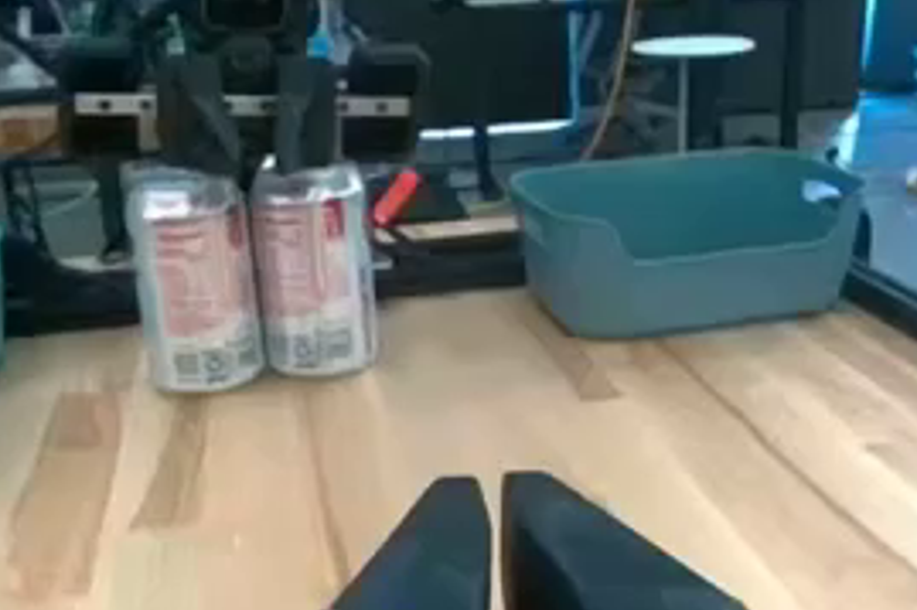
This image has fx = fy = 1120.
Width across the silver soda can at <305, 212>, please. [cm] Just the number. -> 6.0
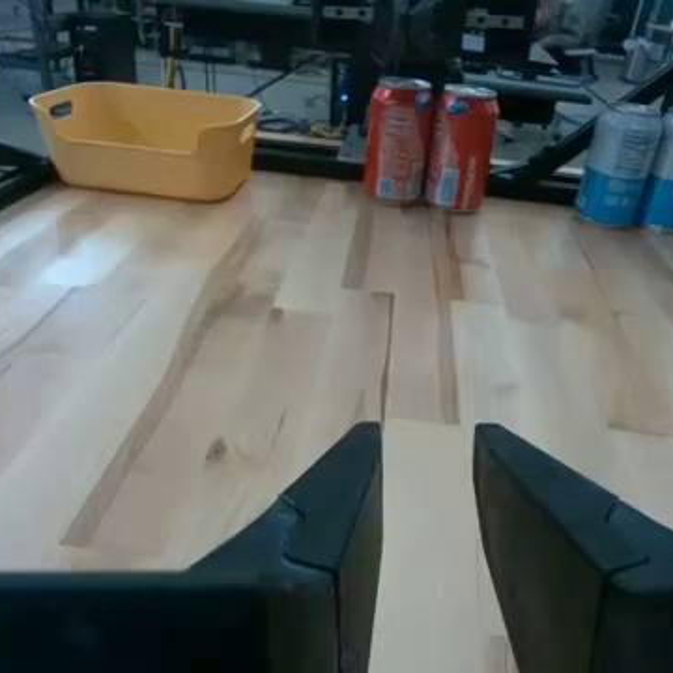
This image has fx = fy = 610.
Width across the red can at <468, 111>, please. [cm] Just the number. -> 5.8
